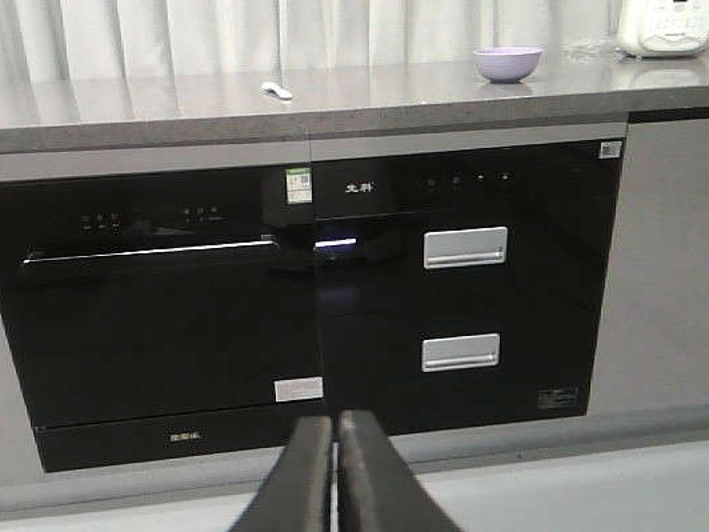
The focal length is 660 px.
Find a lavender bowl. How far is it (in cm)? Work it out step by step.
Pixel: (500, 63)
Edge pixels: (476, 64), (536, 64)
Span in pixels = 536 - 476 = 60 px
True span ≈ 11.1 cm
Depth = focal length * true span / span in pixels = 660 * 11.1 / 60 = 122.1 cm
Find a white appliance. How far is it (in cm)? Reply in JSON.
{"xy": [655, 27], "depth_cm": 149.6}
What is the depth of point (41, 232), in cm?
117.2
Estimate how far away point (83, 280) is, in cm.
121.4
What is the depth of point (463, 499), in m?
1.403
